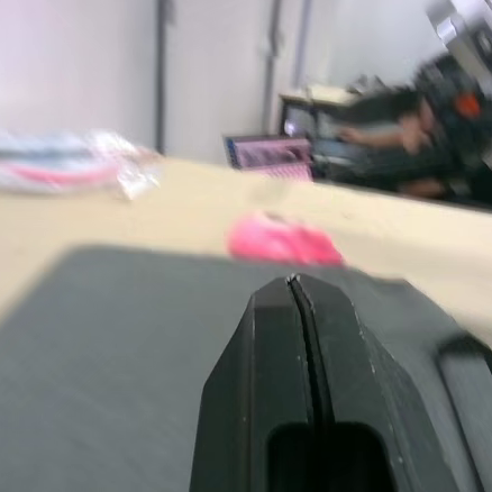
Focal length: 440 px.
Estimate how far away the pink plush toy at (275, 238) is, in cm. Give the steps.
True size ~ 10.0 cm
Endpoints: (230, 234), (333, 244)
Apparent size = sqrt((333 - 230)**2 + (244 - 234)**2) = 103 px
Distance from the camera = focal length * true size / apparent size = 440 * 10.0 / 103 = 42.7 cm
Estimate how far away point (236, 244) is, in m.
0.41
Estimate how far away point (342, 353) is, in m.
0.07
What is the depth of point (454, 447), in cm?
19.4
